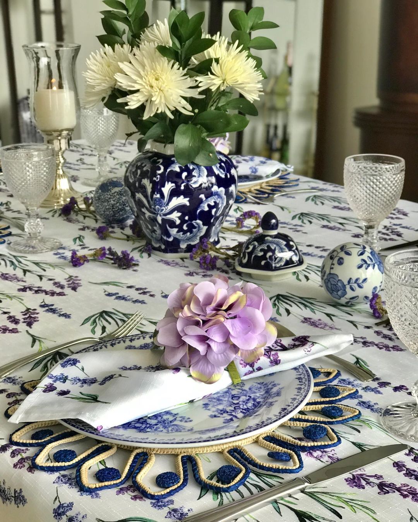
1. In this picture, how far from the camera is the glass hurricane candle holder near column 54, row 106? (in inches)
About 76.1 inches
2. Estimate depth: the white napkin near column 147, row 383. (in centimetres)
About 100.7 centimetres
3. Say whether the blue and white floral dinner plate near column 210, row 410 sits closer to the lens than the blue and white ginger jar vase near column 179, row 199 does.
Yes
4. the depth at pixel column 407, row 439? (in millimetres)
About 996 millimetres
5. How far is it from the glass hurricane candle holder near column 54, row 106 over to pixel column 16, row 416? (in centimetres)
About 104.5 centimetres
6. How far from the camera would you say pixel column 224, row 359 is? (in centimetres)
About 101.6 centimetres
